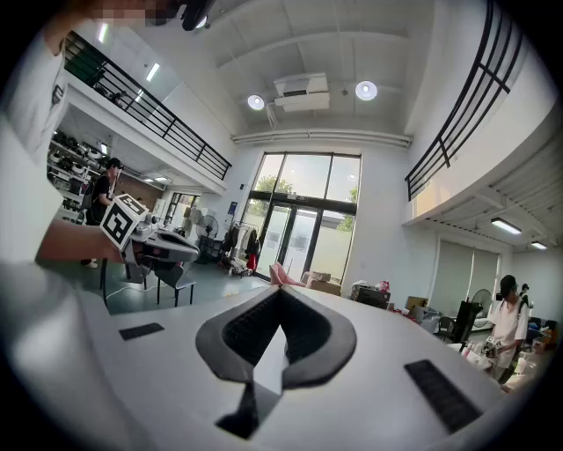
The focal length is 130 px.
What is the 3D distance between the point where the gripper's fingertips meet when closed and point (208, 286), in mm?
3096

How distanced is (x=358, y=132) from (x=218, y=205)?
5453mm

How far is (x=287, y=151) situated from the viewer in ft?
15.706

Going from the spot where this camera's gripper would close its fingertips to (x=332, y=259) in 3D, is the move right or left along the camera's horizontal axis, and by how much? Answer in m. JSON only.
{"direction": "right", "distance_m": 1.353}

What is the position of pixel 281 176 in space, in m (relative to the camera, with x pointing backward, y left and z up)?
(-4.642, 0.045, 1.646)

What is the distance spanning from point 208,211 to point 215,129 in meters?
3.105

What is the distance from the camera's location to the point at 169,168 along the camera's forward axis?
12.584ft

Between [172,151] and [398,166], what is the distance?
654.1 cm

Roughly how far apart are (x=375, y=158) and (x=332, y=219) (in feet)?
7.801

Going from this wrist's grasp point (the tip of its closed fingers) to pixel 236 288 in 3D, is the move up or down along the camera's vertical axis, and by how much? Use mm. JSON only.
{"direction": "down", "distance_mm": 1477}

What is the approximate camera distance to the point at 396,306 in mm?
2328

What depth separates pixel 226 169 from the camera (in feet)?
16.774

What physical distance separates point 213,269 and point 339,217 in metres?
3.941

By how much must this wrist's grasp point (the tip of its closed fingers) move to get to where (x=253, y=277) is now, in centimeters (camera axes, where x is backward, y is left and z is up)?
(-388.4, 89.3, -166.8)

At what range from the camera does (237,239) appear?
404.3cm

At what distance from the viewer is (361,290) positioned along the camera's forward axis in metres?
2.014

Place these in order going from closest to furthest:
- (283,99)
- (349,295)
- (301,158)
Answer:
1. (349,295)
2. (283,99)
3. (301,158)

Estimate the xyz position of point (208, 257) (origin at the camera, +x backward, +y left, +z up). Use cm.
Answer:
(-399.6, 244.5, -115.8)

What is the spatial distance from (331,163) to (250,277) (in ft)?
14.765

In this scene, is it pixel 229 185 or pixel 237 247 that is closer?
pixel 237 247

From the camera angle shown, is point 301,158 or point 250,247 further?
point 301,158

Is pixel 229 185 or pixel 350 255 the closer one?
pixel 350 255

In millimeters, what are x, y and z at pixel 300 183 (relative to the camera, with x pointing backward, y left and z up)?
(-4310, -601, 1289)

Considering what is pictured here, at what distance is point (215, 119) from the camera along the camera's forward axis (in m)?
3.901

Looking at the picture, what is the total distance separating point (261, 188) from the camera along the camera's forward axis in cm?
477.3

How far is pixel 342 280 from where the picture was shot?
3.046 metres

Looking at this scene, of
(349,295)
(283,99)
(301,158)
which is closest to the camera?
(349,295)
